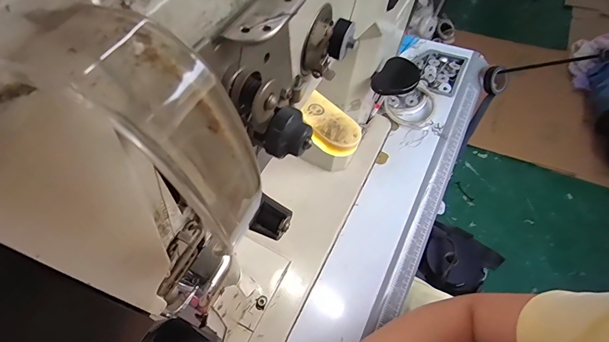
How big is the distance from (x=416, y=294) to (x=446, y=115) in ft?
1.022

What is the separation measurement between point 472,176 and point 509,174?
0.446 feet

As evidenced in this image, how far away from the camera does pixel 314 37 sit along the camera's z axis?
0.184 m

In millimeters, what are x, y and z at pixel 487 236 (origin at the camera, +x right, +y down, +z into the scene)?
(672, 240, 1292)

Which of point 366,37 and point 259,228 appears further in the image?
point 366,37

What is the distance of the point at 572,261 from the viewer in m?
1.184

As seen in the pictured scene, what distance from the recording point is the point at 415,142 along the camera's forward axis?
1.952 feet

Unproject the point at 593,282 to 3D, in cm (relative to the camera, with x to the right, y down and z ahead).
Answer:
(94.9, 36.5, 115.8)

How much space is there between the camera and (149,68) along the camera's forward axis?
0.070 metres

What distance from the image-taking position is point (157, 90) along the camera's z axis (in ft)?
0.229

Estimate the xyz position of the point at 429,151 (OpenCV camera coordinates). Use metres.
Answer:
(0.208, -0.033, 0.586)

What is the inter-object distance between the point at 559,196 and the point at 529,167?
15.3 cm

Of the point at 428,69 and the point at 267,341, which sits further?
the point at 428,69

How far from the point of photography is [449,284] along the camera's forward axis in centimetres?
105.7

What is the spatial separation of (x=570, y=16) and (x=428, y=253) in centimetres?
167.0

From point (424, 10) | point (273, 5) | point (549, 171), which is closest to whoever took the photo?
point (273, 5)

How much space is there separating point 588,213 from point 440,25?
1.119 meters

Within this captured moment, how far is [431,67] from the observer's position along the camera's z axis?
68.4 centimetres

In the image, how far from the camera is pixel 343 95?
40.8 centimetres

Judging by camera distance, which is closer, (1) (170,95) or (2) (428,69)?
(1) (170,95)

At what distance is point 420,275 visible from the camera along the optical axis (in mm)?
1096

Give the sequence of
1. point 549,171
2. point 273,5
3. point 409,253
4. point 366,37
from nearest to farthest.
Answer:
point 273,5 → point 366,37 → point 409,253 → point 549,171

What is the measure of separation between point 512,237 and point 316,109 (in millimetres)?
1283
